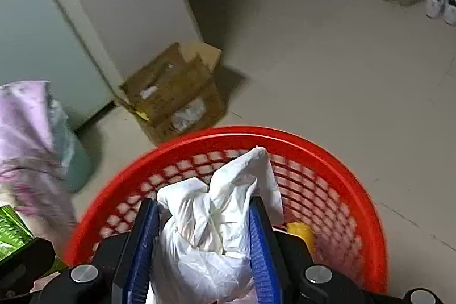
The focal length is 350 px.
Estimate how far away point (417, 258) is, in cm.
69.3
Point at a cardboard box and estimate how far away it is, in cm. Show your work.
Position in the image: (175, 98)
Endpoints: (140, 125), (216, 65)
Apparent size = sqrt((216 - 140)^2 + (125 - 65)^2) = 97 px
Actual size: about 31.1 cm
Depth = focal length * actual size / apparent size = 350 * 31.1 / 97 = 112.2 cm
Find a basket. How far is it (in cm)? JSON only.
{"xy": [319, 191], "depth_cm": 23.1}
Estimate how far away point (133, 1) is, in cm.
101.3
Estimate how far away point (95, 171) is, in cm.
125.0
